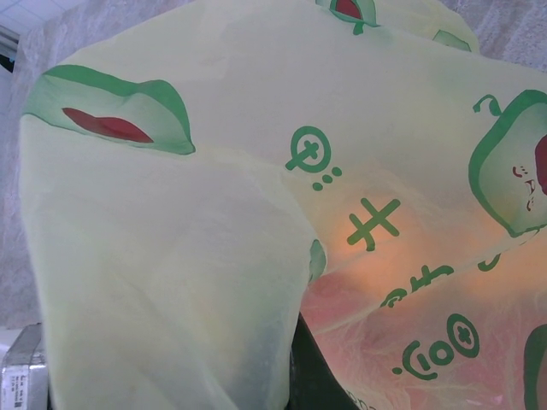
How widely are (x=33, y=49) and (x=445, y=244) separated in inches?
30.76

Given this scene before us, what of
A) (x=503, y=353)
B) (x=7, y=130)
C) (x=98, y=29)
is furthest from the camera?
(x=7, y=130)

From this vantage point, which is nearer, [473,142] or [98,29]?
[473,142]

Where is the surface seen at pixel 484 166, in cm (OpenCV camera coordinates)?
(13.8, -2.6, 22.0)

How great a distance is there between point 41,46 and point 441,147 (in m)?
0.726

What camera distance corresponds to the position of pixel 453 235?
0.718 feet

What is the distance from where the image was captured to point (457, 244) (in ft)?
0.713

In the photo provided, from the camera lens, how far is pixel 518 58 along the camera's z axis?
238 millimetres

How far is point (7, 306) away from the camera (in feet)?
1.763

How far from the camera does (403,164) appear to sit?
0.228 m

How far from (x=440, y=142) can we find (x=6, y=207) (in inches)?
27.56

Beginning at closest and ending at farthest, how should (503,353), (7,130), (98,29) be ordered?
(503,353) < (98,29) < (7,130)

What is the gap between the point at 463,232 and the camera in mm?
218

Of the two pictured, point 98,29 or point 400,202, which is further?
point 98,29

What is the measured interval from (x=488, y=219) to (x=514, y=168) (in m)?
0.038

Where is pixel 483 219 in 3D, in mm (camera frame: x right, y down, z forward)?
(135, 9, 217)

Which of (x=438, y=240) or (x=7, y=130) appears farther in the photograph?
(x=7, y=130)

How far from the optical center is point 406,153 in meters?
0.229

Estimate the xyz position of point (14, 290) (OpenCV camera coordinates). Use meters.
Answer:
(-0.425, 0.138, 0.534)

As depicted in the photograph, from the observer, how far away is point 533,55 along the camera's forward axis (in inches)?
9.18

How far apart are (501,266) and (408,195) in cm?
7.2

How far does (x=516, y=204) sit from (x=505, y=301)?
2.44 inches

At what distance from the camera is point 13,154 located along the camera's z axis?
2.001 feet
